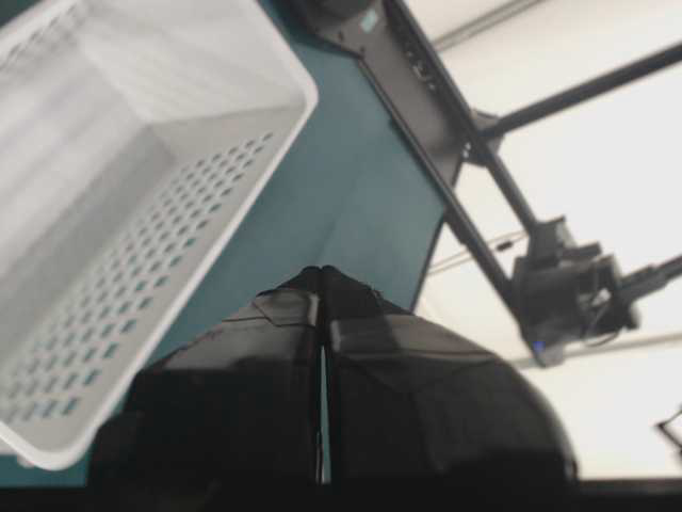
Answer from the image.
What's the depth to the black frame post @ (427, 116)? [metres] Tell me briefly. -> 0.822 meters.
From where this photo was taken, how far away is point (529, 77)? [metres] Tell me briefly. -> 1.298 meters from the camera.
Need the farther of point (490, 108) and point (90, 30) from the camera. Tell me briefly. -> point (490, 108)
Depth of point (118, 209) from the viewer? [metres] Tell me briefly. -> About 0.459 meters.
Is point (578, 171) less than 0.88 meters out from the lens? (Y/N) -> N
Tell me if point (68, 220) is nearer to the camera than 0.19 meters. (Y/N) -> N
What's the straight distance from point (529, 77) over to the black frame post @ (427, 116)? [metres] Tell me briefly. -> Approximately 0.570 meters.
